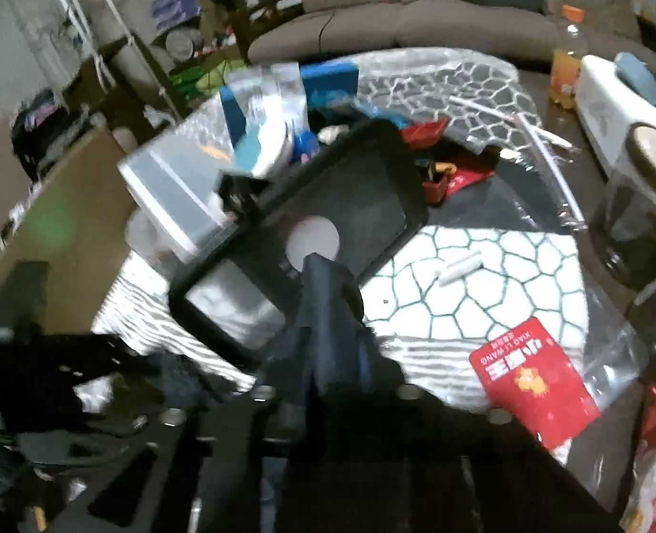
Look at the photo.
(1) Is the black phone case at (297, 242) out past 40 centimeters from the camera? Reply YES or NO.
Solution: NO
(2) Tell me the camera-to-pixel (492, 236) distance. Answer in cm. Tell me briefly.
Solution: Approximately 20.4 centimeters.
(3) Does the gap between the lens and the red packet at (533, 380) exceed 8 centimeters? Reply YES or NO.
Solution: YES
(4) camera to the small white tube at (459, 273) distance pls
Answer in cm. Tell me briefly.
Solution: Around 19.5 centimeters.
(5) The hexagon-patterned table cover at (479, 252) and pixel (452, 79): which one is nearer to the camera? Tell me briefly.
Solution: The closer one is the hexagon-patterned table cover at (479, 252).
